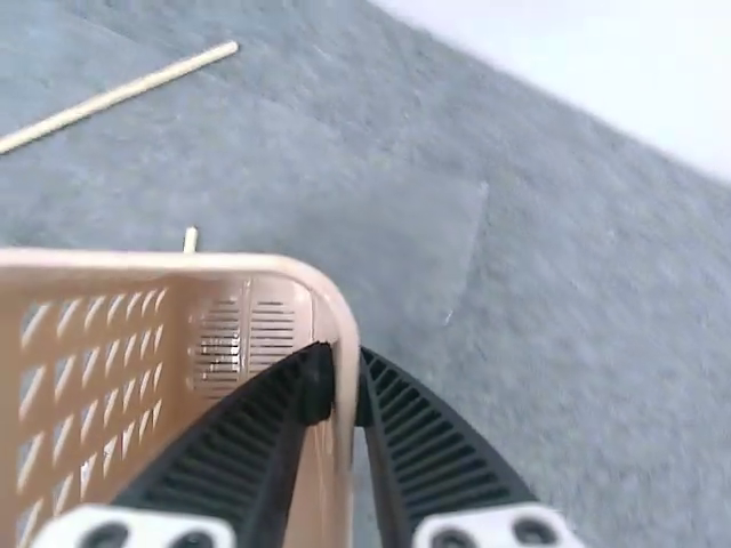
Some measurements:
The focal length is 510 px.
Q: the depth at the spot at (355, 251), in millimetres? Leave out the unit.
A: 302
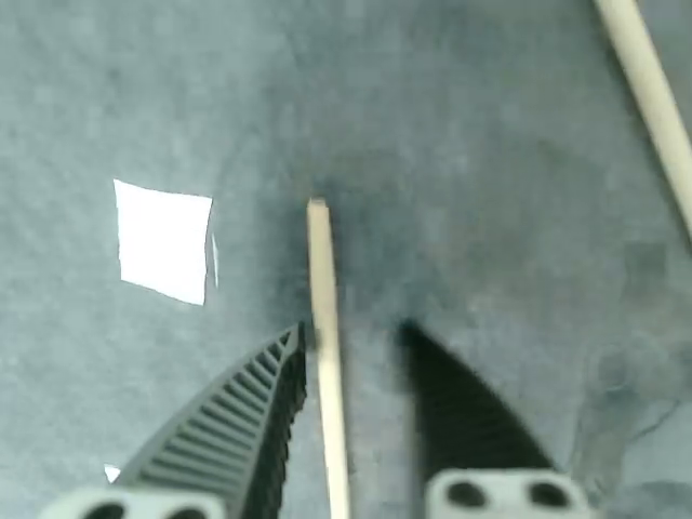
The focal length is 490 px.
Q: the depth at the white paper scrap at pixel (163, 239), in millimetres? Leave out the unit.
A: 103
